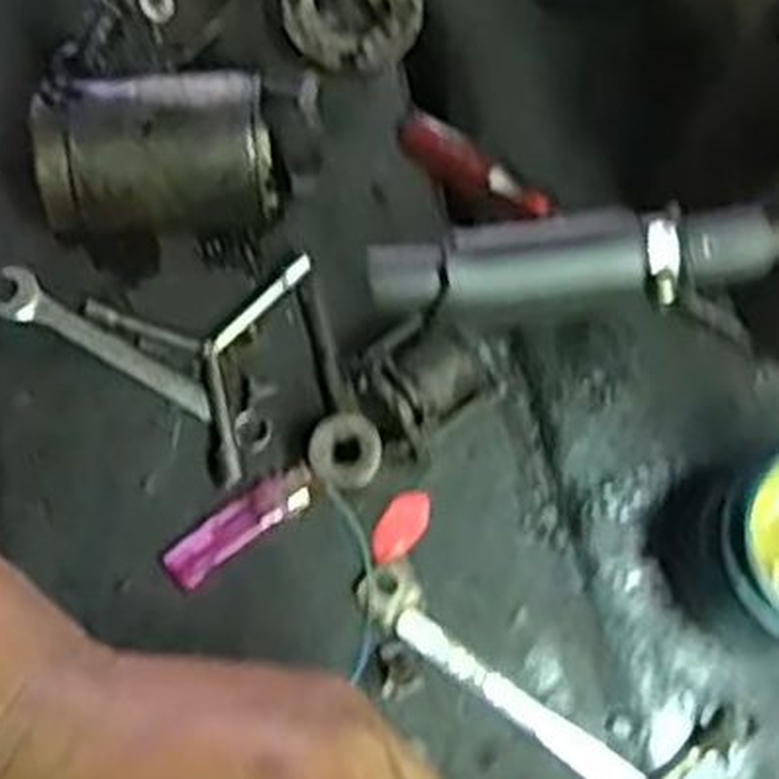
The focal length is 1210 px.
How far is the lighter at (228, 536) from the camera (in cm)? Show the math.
Endpoints: (166, 576), (311, 472)
Actual size ≈ 9.0 cm
Apparent size = √((311 − 166)² + (576 − 472)²) = 178 px
Distance = focal length × actual size ÷ apparent size = 1210 × 9.0 ÷ 178 = 61.2 cm
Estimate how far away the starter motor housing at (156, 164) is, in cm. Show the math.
Endpoints: (32, 164), (275, 150)
Actual size ≈ 12.6 cm
Apparent size = √((275 − 32)² + (164 − 150)²) = 243 px
Distance = focal length × actual size ÷ apparent size = 1210 × 12.6 ÷ 243 = 62.7 cm
